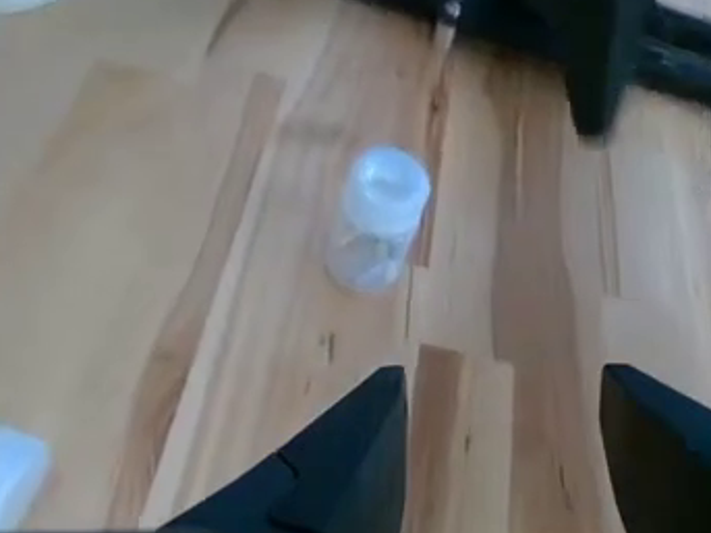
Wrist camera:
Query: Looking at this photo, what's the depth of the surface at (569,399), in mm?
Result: The camera is 290 mm from the surface at (569,399).
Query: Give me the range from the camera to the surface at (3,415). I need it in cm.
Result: 25.1 cm or so.
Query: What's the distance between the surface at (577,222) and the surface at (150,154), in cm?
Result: Roughly 21.5 cm in a straight line.
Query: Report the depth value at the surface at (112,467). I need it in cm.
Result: 24.6 cm, roughly.
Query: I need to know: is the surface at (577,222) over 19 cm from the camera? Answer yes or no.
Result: yes
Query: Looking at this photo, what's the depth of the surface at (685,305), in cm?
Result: It's about 33.2 cm away.
